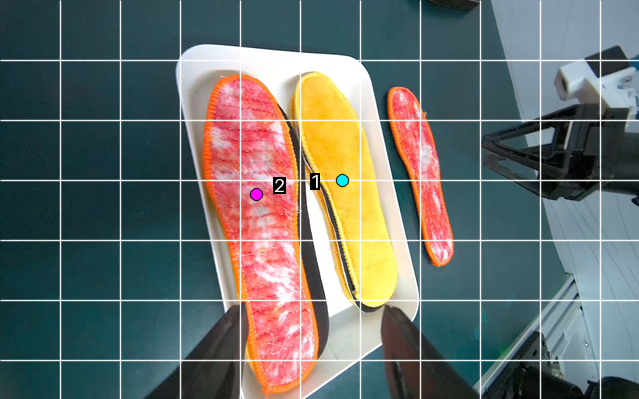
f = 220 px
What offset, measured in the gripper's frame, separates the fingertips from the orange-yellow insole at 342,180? Right: 1.0 inches, then up: 0.0 inches, then forward: 5.5 inches
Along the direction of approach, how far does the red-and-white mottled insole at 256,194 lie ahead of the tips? Roughly 3.8 inches
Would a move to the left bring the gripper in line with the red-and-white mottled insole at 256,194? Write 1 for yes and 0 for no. 1
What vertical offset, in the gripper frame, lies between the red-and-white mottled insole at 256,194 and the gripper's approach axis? Up: 0.3 inches
